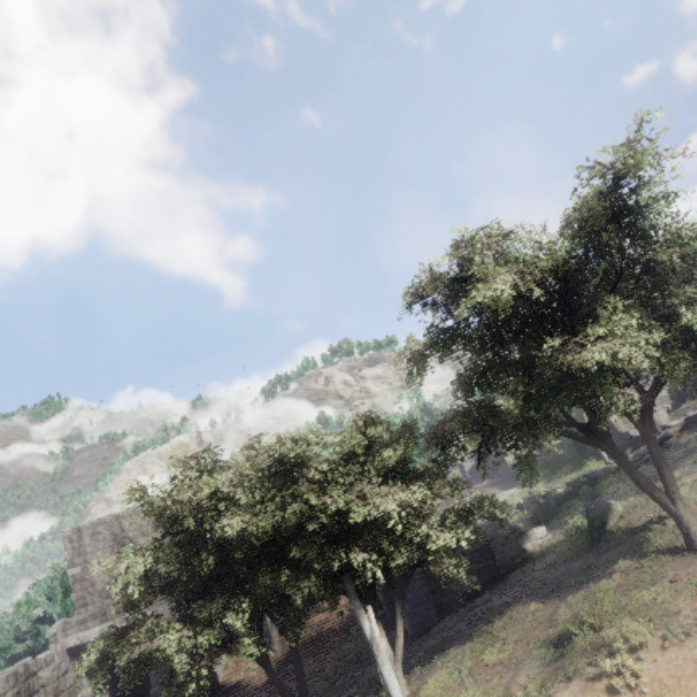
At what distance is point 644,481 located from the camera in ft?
51.9

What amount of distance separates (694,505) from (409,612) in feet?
39.7

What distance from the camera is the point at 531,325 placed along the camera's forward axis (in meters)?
15.2

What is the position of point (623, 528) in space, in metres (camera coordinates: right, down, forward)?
(10.46, 6.86, 19.49)

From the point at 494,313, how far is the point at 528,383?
237 cm

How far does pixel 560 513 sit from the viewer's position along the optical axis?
94.6 ft

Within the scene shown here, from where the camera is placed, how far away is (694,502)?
18628mm

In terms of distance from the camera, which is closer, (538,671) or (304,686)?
(538,671)

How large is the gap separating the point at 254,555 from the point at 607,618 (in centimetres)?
1023

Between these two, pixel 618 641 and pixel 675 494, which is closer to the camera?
pixel 618 641

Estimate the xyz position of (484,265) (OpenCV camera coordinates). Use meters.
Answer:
(3.93, -2.36, 14.69)

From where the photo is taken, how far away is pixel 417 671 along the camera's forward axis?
56.1ft

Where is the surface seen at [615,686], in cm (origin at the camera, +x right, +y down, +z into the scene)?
(551, 697, 1062)

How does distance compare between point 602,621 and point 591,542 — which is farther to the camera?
point 591,542

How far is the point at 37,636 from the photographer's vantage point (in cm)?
3663

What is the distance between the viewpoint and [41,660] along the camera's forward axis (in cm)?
1401

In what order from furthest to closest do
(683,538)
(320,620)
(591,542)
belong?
(320,620) → (591,542) → (683,538)

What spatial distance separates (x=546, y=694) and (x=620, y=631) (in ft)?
7.96

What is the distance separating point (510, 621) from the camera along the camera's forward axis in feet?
54.5

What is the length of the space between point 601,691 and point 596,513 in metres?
10.4

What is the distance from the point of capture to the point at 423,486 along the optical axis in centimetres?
1488

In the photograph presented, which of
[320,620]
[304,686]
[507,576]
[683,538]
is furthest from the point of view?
[320,620]

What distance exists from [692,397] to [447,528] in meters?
32.7
